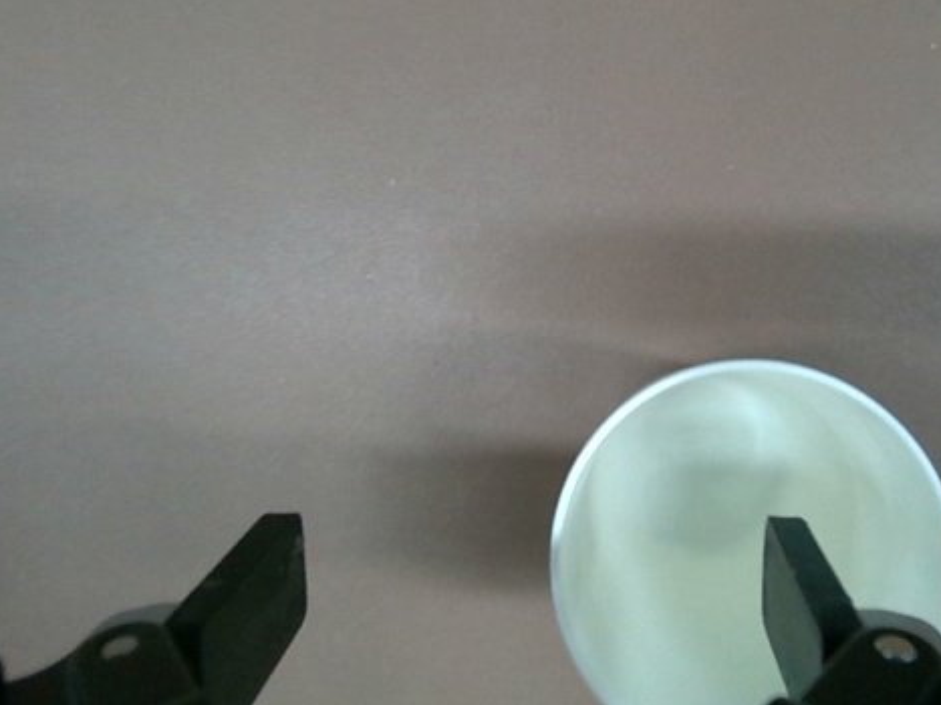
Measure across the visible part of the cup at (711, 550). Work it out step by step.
Physical size ~ 9.0 cm
Opposite edges: (558, 621), (924, 453)
Apparent size = sqrt((924 - 558)**2 + (621 - 453)**2) = 403 px
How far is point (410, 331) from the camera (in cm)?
22.9
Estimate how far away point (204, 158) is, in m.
0.231
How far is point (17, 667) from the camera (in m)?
0.228
